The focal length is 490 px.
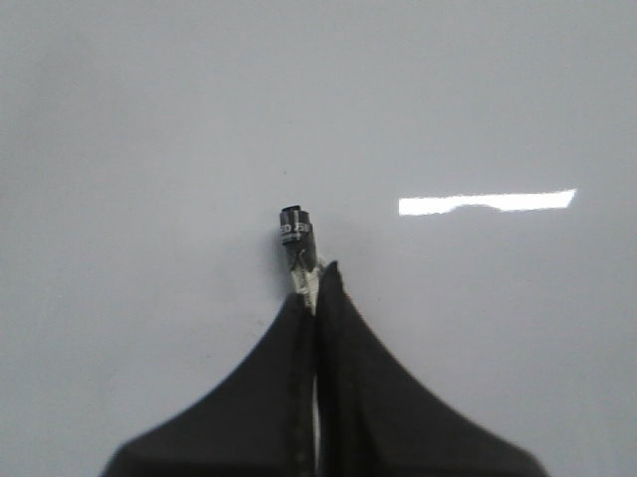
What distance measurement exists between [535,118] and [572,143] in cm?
2.9

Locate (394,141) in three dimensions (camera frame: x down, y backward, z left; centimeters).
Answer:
(-5.2, -33.7, -5.2)

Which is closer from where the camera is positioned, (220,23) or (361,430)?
(361,430)

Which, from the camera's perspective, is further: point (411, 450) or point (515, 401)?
point (515, 401)

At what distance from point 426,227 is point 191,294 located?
17.1cm

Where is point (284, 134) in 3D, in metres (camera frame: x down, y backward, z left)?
(-0.058, -0.345, 0.025)

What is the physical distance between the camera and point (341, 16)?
34.5 centimetres

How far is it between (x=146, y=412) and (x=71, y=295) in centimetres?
10.0

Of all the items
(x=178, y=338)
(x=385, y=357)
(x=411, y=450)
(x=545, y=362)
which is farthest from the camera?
(x=178, y=338)

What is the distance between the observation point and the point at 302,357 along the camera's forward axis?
0.096m

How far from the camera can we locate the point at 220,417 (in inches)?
2.63

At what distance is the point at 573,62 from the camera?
1.069ft

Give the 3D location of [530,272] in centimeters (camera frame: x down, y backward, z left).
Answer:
(3.7, -32.4, -14.0)

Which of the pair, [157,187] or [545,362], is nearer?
[545,362]

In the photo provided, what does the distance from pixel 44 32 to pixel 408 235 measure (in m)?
0.305

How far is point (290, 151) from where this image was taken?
0.344 metres

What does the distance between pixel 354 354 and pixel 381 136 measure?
0.868ft

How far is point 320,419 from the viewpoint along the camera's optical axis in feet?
0.365

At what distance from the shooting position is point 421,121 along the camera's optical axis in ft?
1.102

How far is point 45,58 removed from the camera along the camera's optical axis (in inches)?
14.27

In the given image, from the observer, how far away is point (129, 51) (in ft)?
1.171

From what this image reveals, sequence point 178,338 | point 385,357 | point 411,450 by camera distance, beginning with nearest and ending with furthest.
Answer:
point 411,450 → point 385,357 → point 178,338

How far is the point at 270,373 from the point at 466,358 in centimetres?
27.3
